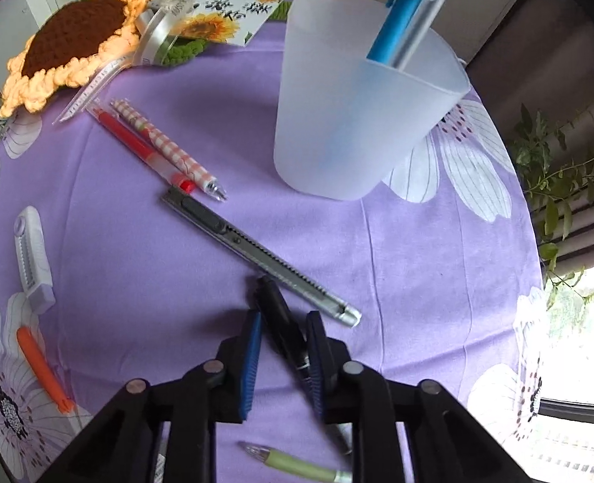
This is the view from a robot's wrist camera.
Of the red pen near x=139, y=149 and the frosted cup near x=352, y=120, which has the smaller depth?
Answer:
the frosted cup
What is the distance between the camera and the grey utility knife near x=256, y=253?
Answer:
12.9 cm
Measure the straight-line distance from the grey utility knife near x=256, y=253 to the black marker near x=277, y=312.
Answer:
3.1 cm
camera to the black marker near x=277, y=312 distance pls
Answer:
11.9 cm
